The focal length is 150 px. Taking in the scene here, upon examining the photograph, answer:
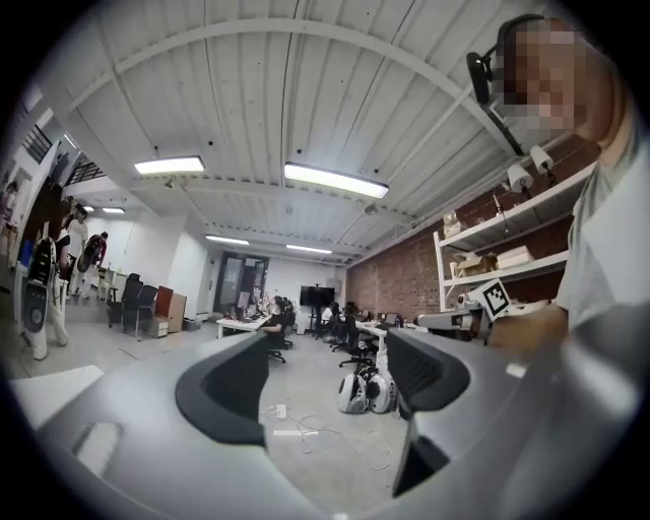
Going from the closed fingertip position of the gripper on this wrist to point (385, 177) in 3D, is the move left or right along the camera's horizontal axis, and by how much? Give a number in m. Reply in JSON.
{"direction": "right", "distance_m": 0.791}

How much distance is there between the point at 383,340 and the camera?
2248 mm

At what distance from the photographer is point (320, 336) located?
471.6 cm

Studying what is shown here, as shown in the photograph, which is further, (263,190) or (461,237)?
(263,190)

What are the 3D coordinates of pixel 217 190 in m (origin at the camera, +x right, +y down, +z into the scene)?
(-1.776, -1.088, 2.021)

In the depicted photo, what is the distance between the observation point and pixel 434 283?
6.981 feet

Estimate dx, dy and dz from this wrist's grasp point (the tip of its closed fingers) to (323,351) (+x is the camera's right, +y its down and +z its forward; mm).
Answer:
(-131, 2177, 3185)

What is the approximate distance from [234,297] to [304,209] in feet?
13.276

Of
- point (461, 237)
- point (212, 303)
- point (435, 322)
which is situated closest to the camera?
point (435, 322)

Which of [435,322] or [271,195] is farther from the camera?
[271,195]

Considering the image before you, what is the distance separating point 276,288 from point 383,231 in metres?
3.814

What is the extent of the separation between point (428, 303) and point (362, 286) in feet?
8.034

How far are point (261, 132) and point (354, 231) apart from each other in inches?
110.78

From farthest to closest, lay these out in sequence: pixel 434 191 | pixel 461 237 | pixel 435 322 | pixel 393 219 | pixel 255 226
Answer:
pixel 255 226 > pixel 393 219 > pixel 434 191 > pixel 461 237 > pixel 435 322

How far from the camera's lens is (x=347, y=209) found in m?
2.467

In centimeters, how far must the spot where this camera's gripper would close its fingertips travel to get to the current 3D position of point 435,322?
26.0

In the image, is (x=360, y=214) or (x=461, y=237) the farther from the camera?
(x=360, y=214)

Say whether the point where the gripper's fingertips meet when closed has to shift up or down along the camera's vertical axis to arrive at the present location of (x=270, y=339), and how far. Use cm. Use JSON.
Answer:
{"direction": "down", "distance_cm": 137.5}

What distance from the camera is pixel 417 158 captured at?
61.43 inches

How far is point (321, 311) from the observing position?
5.141m

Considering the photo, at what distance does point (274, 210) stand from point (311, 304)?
336.1 centimetres

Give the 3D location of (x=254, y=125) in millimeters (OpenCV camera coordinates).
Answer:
(-815, -1460, 1265)

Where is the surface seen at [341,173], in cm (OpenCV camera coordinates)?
(14.2, -92.7, 153.7)

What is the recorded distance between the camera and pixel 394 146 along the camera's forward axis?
4.776ft

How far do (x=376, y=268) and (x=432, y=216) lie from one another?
2069 mm

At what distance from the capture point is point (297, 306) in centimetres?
355.3

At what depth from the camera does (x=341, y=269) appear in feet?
18.259
